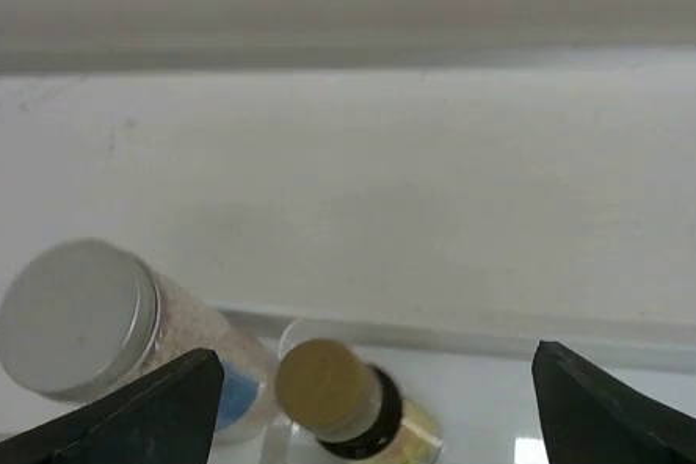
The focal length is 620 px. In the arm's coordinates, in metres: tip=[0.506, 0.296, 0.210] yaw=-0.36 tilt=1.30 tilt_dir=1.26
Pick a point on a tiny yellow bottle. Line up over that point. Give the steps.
Tiny yellow bottle: at (358, 416)
Spot straight below the gripper: (452, 461)
Error right in the picture ≈ -0.014 m
Error up in the picture ≈ -0.004 m
Picture right, in the arm's axes = (cos(yaw), sin(yaw)) = (cos(-0.36), sin(-0.36)) = (0.936, -0.352)
Picture up, in the arm's axes = (-sin(yaw), cos(yaw)) = (0.352, 0.936)
Move = error right · picture right + error up · picture up = -0.014 · (0.936, -0.352) + (-0.004) · (0.352, 0.936) = (-0.015, 0.001) m
Target = tip + move = (0.506, 0.296) + (-0.015, 0.001) = (0.491, 0.297) m
Length of the move = √((-0.015)² + 0.001²) = 0.015 m
Lined up before moving (within 0.02 m)? 0.015 < 0.02, so yes
